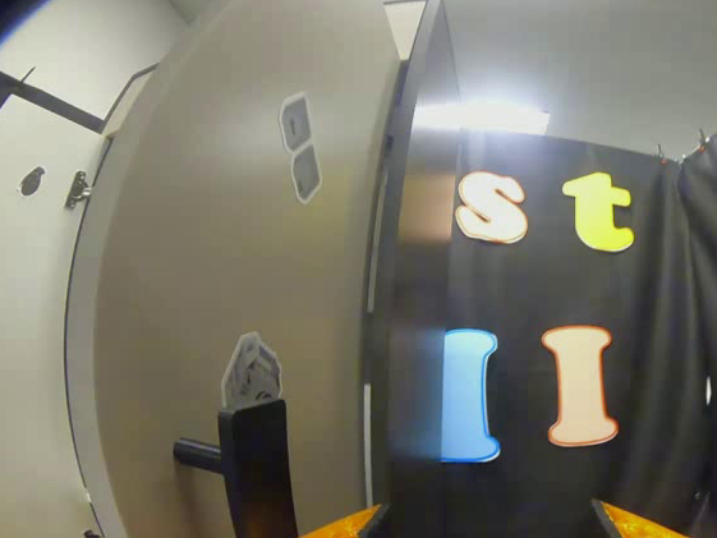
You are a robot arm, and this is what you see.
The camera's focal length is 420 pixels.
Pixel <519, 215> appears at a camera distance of 0.937 m.
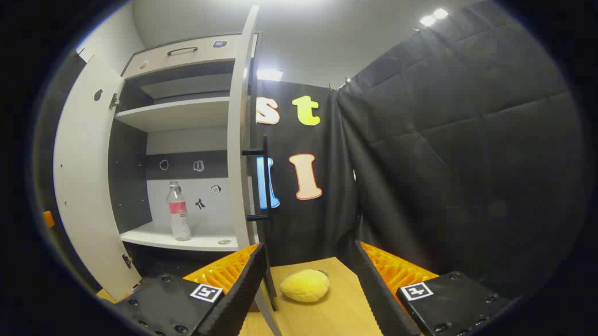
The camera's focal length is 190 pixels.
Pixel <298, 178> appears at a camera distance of 1.073 m.
